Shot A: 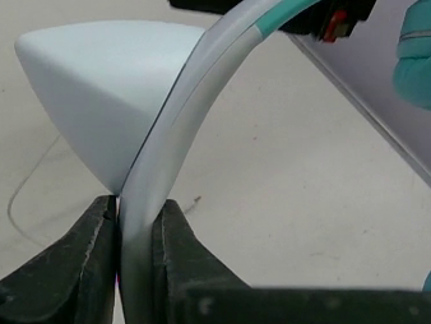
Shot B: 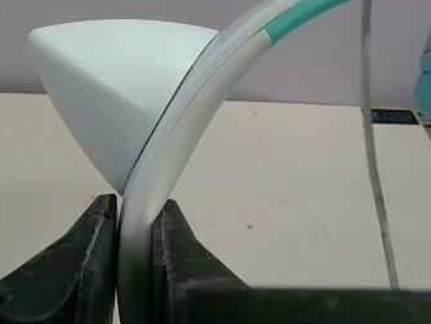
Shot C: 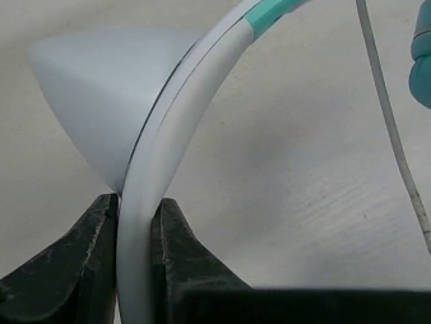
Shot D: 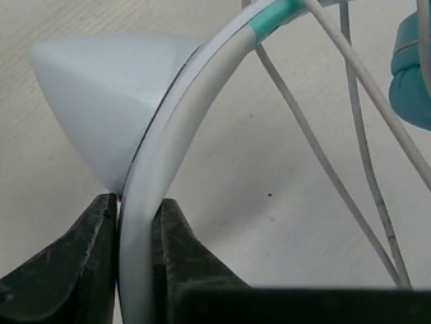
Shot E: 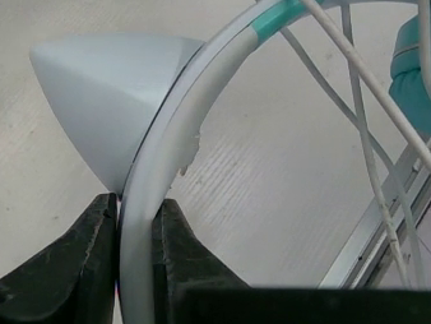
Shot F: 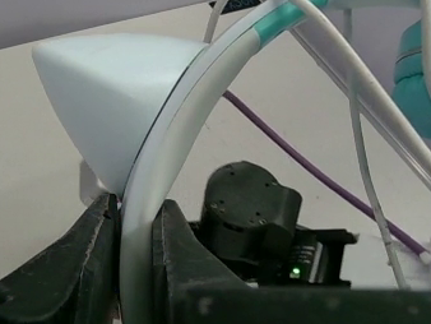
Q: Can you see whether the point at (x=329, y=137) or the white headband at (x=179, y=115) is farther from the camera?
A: the point at (x=329, y=137)
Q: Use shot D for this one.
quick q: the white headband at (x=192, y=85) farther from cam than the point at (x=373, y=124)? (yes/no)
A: no
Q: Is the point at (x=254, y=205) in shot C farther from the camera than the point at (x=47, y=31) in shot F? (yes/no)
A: no
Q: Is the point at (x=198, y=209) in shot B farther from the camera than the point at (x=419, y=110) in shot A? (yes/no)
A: no
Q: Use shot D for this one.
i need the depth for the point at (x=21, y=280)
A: 0.084 meters
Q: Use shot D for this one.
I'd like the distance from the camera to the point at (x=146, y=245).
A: 0.126 meters
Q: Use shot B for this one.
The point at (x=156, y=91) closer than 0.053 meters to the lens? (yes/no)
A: no
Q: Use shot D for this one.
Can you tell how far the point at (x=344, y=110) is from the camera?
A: 0.363 meters
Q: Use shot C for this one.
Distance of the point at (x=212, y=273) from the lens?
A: 0.090 meters
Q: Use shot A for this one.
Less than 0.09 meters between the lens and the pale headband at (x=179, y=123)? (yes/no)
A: no
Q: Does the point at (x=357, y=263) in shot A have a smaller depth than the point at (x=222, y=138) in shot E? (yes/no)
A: no
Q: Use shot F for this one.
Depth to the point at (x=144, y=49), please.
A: 0.137 meters
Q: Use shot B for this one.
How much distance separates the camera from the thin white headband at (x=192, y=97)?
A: 0.122 meters
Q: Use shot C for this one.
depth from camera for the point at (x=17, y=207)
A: 0.292 meters
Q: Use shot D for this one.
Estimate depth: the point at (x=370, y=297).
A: 0.037 meters
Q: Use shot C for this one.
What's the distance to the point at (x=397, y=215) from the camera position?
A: 0.343 meters
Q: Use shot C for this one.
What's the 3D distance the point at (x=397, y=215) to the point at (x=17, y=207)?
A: 0.243 meters
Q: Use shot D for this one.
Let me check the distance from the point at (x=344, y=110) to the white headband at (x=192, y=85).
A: 0.255 meters
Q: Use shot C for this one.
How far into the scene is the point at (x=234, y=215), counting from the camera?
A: 0.320 meters
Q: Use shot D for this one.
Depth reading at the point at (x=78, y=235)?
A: 0.110 meters
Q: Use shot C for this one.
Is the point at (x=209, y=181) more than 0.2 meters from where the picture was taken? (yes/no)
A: yes
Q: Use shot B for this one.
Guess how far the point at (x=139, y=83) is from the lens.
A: 0.125 meters
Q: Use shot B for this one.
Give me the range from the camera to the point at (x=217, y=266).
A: 0.095 meters
